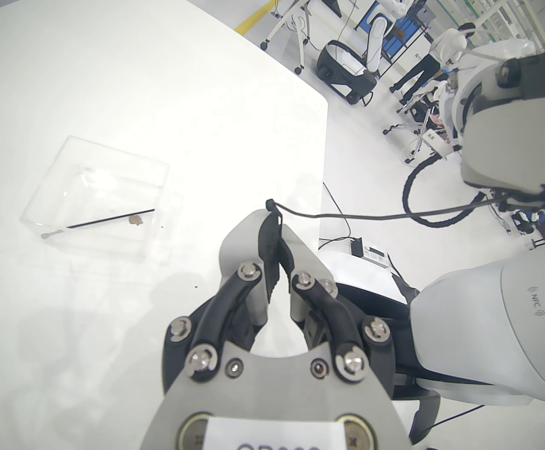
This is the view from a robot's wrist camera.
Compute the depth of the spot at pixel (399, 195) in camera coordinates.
around 81.0 in
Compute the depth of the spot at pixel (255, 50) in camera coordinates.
around 19.9 in
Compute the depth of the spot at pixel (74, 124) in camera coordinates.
around 8.7 in
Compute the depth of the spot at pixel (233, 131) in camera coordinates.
around 13.7 in
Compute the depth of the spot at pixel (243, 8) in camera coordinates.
around 82.2 in
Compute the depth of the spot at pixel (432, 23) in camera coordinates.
around 132.0 in
